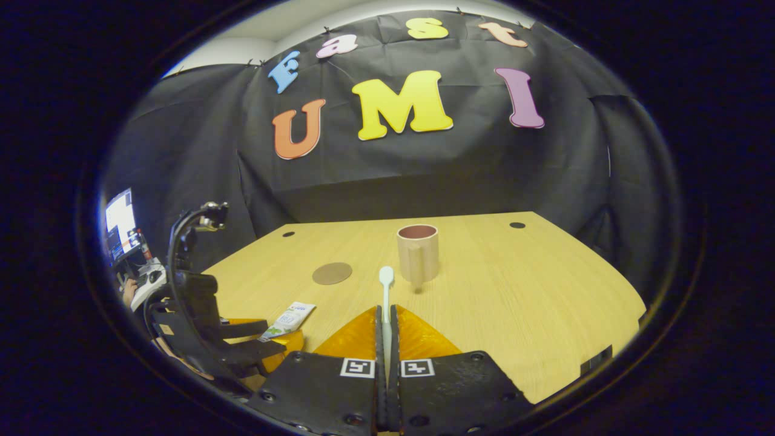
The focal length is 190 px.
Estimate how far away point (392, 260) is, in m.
0.44
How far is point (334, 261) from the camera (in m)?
0.47
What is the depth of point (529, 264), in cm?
32.0
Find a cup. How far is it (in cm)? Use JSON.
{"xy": [418, 251], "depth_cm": 29.4}
